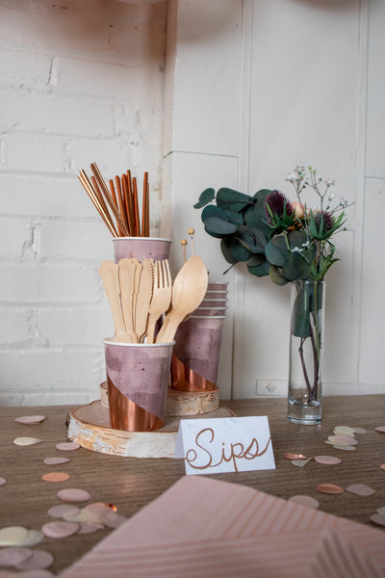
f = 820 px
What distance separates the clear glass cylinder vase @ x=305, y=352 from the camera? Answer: 101.9cm.
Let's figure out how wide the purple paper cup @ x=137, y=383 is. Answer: 6.6cm.
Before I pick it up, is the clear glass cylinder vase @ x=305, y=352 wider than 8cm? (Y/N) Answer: N.
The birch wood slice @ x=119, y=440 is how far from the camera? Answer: 88.3cm.
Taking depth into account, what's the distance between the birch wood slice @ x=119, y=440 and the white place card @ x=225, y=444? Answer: 11.5cm.
